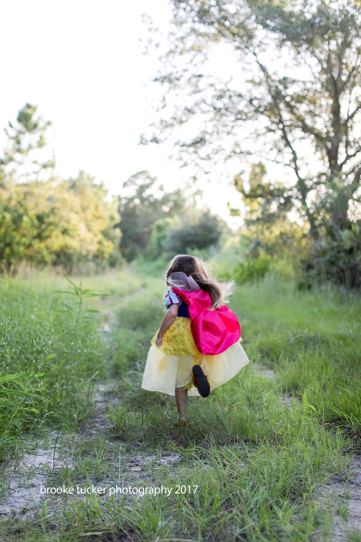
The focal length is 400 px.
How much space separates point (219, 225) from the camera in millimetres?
23812

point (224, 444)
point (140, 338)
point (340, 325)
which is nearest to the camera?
point (224, 444)

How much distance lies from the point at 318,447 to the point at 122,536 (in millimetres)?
1183

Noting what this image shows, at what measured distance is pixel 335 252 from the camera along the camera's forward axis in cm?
673

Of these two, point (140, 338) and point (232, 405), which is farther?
point (140, 338)

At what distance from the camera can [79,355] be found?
14.3ft

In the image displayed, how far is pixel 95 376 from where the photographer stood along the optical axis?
180 inches

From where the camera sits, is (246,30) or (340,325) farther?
(246,30)

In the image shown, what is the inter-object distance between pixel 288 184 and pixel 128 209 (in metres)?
39.7

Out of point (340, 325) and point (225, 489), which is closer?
point (225, 489)

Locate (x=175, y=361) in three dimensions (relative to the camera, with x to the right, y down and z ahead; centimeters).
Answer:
(-4, 72, 318)

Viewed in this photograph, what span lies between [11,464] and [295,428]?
6.30ft

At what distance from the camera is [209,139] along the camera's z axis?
8.20m

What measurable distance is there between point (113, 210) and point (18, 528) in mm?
32198

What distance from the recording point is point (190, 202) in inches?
1593

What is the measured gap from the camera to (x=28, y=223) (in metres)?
11.8

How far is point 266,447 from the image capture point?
2465 mm

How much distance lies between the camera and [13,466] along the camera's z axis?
2727 millimetres

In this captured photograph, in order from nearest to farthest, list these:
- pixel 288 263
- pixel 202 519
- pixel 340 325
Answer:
pixel 202 519 → pixel 340 325 → pixel 288 263

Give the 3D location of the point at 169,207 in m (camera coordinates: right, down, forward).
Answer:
(-1.27, -7.45, 46.88)

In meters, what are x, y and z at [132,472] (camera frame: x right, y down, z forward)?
(-0.30, 1.27, 2.54)

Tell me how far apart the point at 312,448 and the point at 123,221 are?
1716 inches

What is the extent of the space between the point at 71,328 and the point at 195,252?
15.3m
